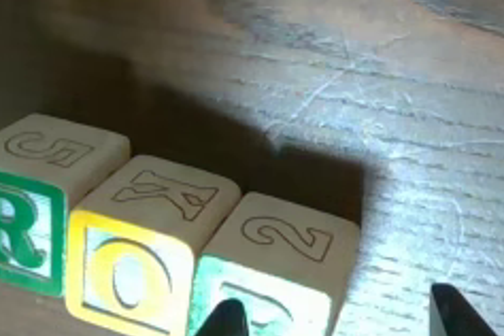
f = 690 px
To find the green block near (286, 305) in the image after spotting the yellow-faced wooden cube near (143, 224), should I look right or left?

right

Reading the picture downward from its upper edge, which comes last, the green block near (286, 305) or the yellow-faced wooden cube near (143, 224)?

the green block

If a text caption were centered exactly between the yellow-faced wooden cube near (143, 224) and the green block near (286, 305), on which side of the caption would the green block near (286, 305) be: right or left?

right

